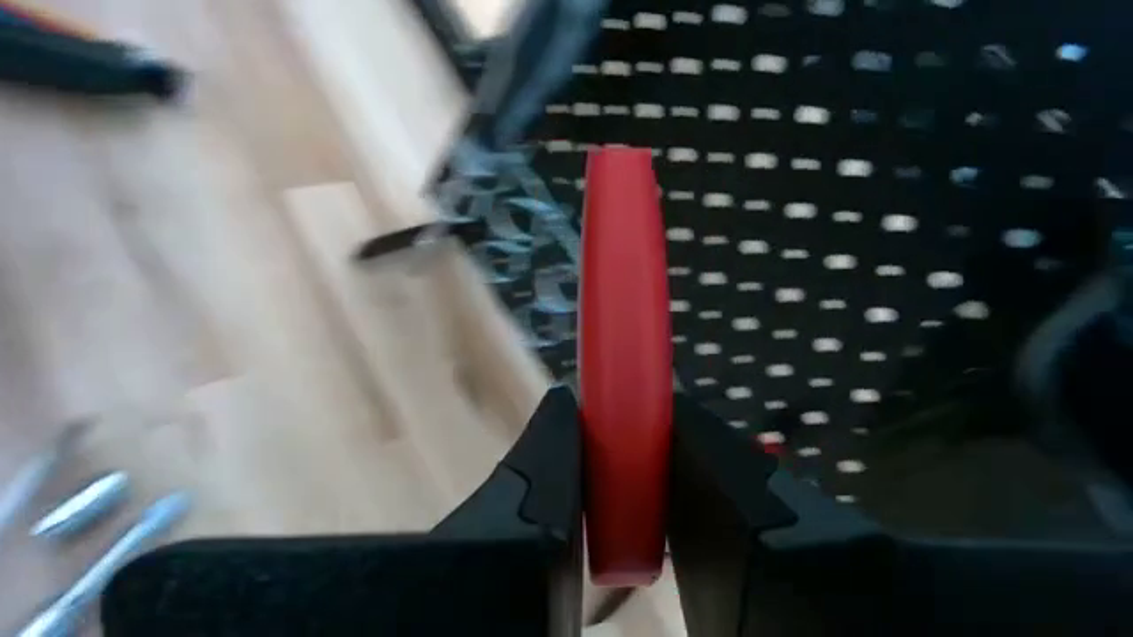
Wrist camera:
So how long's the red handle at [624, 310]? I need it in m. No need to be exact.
0.07 meters.

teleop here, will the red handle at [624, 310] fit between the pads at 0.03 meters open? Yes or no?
Yes.

